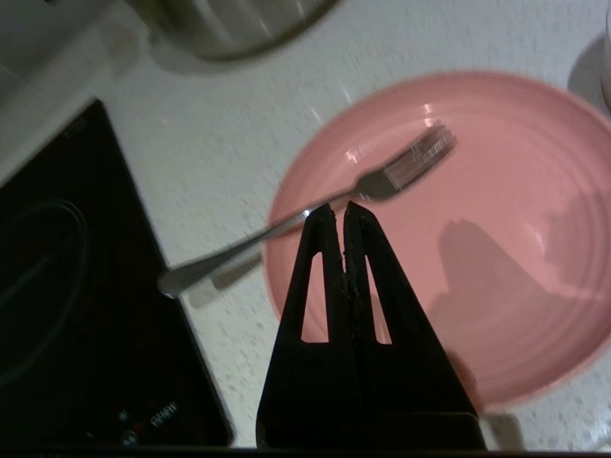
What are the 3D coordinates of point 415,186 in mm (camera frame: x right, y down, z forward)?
(64, -25, 243)

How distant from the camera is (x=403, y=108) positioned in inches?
10.11

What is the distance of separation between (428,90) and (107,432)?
293mm

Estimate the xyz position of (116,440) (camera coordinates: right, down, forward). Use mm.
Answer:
(-120, 134, 256)

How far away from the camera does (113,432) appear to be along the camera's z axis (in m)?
0.26

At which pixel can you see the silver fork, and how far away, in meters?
(337, 194), 0.263 meters

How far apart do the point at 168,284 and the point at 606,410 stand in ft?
0.74

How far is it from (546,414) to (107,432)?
250 mm

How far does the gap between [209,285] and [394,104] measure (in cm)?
16.9

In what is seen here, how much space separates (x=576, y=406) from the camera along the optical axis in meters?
0.18

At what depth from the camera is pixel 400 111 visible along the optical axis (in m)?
0.26

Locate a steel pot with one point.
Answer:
(235, 26)

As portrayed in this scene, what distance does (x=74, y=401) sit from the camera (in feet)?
0.92

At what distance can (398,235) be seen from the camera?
23.7 cm

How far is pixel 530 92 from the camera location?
0.722 feet

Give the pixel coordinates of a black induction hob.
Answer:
(51, 305)

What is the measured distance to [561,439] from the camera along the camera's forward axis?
17.5 cm

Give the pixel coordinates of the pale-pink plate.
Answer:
[528, 210]
